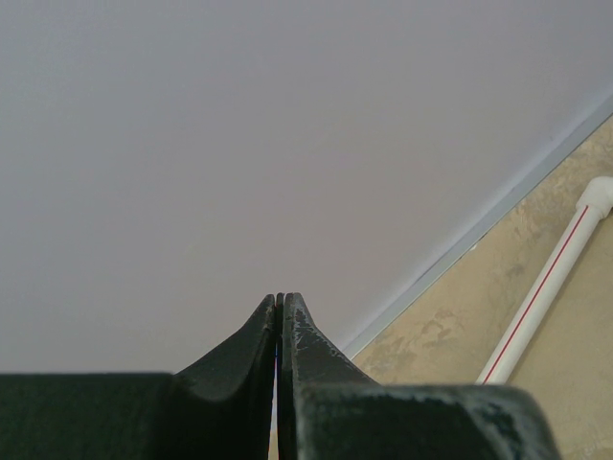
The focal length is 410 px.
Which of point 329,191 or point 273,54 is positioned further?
point 329,191

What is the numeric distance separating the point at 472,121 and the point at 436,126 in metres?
0.056

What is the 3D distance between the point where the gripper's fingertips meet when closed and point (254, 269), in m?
0.345

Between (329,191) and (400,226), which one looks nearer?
(329,191)

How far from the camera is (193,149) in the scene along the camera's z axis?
15.60 inches

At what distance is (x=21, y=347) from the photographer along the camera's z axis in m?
0.421

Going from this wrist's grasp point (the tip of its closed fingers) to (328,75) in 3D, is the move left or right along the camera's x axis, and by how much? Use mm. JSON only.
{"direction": "right", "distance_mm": 29}

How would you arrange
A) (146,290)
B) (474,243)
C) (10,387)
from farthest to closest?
(474,243) > (146,290) > (10,387)

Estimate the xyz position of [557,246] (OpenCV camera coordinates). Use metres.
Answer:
(0.289, 0.019, 0.469)

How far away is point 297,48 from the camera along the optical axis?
39.2 cm

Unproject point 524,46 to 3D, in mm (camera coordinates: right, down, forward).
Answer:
(264, -222, 495)

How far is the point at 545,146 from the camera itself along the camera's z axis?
1.907 ft

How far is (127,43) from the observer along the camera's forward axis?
0.333m

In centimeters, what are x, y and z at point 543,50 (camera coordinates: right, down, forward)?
(29.6, -22.4, 51.0)

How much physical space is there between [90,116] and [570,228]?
0.513 meters

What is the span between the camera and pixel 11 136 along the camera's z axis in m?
0.334

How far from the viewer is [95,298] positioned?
0.427 metres

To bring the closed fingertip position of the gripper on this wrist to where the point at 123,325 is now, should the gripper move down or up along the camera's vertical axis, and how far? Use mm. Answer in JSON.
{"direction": "down", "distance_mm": 79}

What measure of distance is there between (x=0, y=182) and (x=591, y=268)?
59.6cm

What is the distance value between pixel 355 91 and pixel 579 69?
0.341m

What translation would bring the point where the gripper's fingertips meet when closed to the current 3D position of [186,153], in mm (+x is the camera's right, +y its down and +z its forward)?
(-108, -99, 247)

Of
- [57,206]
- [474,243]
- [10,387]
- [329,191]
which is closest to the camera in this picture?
[10,387]

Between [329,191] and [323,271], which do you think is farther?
[323,271]

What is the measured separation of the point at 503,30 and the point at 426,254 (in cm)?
29.5

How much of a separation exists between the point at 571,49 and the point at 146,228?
0.566m

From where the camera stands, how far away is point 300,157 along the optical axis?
0.446 metres

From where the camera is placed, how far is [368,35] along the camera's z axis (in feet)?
1.357
